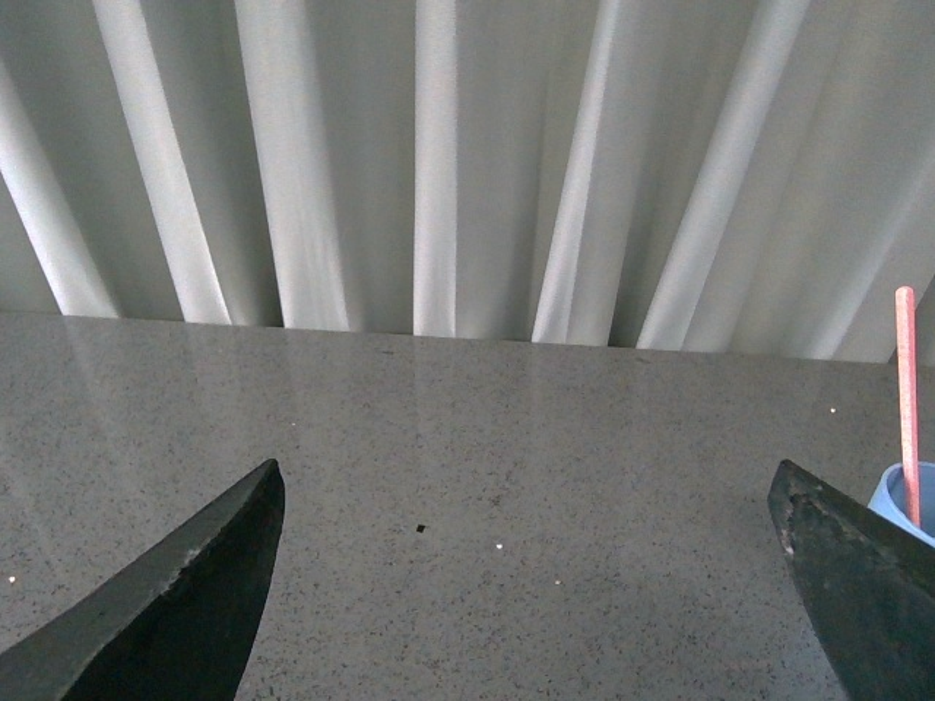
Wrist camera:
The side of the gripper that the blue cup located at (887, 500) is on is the right.
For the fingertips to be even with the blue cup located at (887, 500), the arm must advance 16.8 centimetres.
